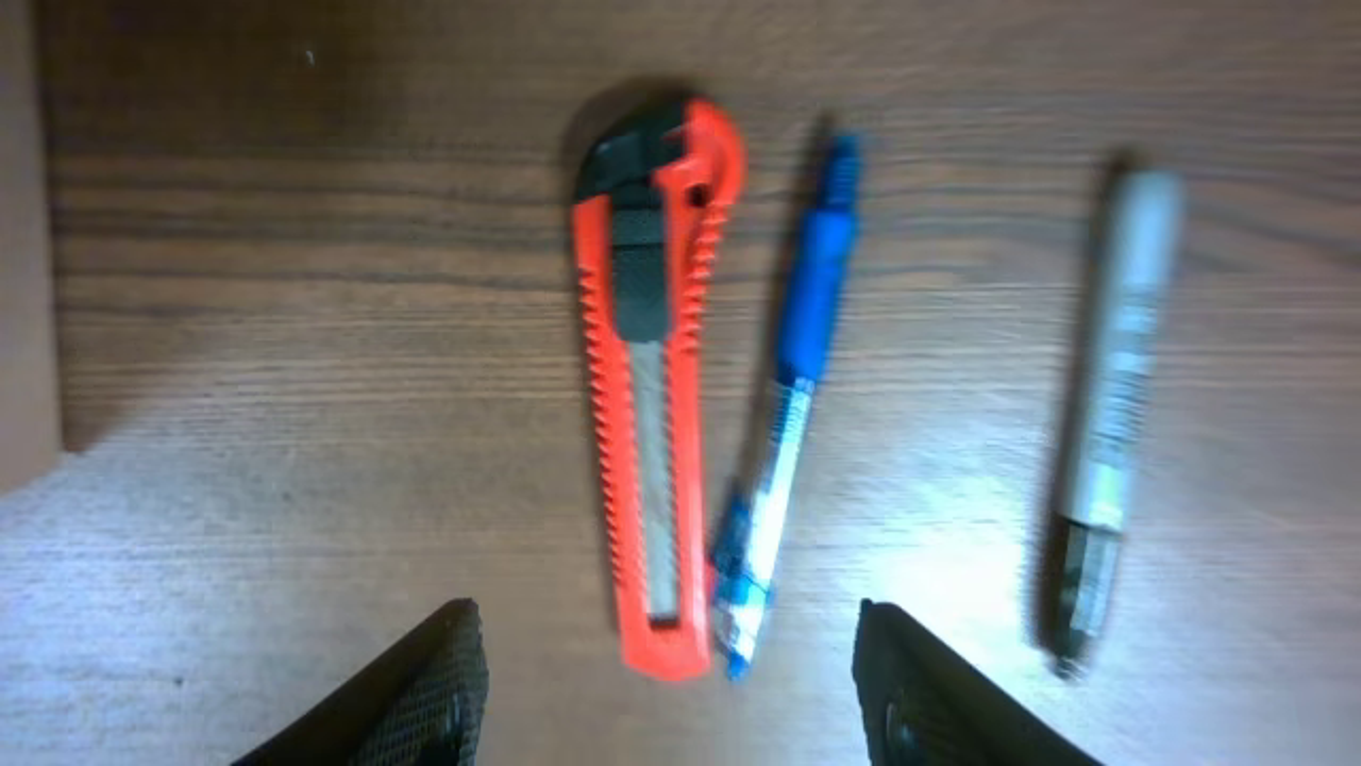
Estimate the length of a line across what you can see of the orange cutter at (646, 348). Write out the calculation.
Physical size ≈ 14.6 cm
Edges: (625, 661), (664, 105)
Apparent size = √((664 − 625)² + (661 − 105)²) = 557 px
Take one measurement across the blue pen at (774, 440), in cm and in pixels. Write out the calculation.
Physical size ≈ 13.9 cm
Edges: (725, 651), (845, 137)
Apparent size = √((845 − 725)² + (651 − 137)²) = 528 px
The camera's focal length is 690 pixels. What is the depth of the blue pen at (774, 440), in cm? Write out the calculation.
Depth = focal length × physical size / apparent size = 690 × 13.9 / 528 = 18.2 cm
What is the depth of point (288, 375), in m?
0.173
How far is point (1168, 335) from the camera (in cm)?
17.3
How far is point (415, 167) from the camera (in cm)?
15.9
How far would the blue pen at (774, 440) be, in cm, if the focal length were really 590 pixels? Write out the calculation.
Depth = focal length × physical size / apparent size = 590 × 13.9 / 528 = 15.5 cm
